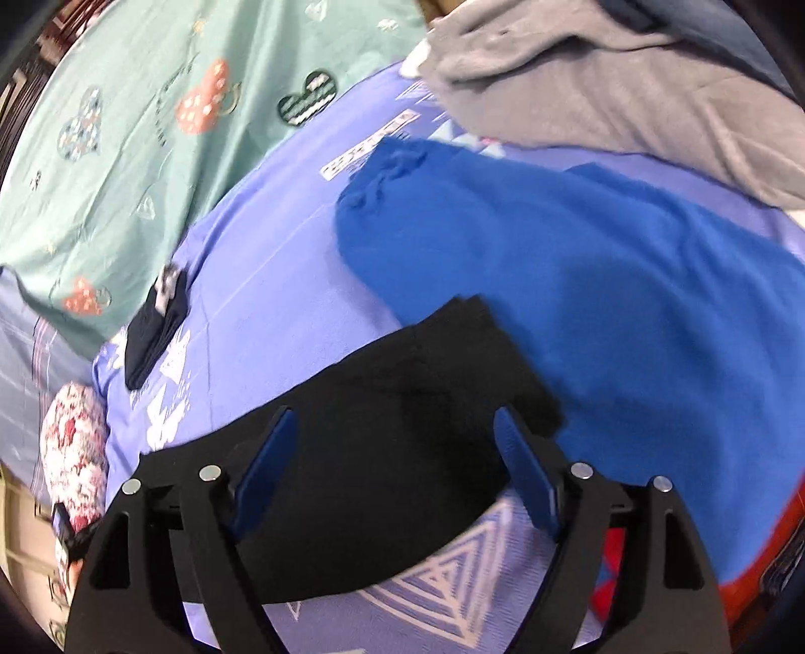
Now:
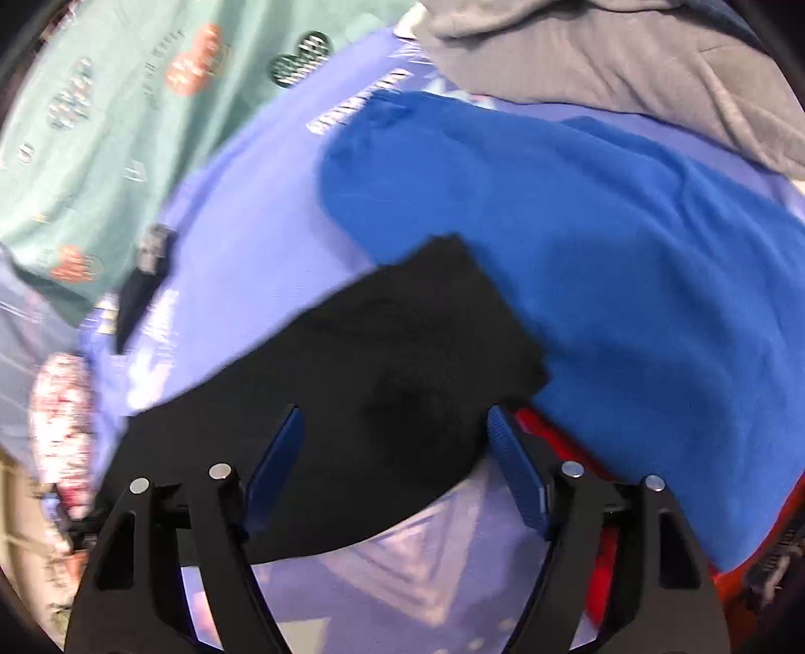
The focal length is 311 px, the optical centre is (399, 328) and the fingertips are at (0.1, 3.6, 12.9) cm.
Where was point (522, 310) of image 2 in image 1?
[540, 365]
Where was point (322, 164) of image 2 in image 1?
[339, 214]
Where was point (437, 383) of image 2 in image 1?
[461, 430]
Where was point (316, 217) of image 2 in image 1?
[333, 267]
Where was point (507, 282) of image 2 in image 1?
[525, 339]
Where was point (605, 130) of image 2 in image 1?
[610, 177]
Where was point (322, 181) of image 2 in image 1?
[339, 233]
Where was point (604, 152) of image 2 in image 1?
[611, 203]
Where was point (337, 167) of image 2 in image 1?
[355, 220]
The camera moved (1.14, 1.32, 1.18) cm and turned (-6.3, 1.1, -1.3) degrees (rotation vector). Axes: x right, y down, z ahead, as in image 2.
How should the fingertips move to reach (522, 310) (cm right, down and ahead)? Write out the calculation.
Same point in image 1: (540, 365)
Lens distortion: too large to triangulate
Depth by eye ≈ 14.1 cm
Right of the camera ≈ 6.0 cm
Down from the camera ≈ -0.9 cm
Offset = (right, down, depth) - fingertips = (6.0, -0.9, 14.1) - (0.1, 3.6, 12.9) = (5.9, -4.5, 1.2) cm
Would the fingertips close on that exact spot? no
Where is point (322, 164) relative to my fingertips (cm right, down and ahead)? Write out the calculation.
Same point in image 1: (339, 214)
Lens distortion: too large to triangulate
Depth by eye ≈ 25.8 cm
Right of the camera ≈ -7.2 cm
Down from the camera ≈ -15.6 cm
Offset = (right, down, depth) - fingertips = (-7.2, -15.6, 25.8) - (0.1, 3.6, 12.9) = (-7.3, -19.2, 12.9) cm
Would the fingertips close on that exact spot? no
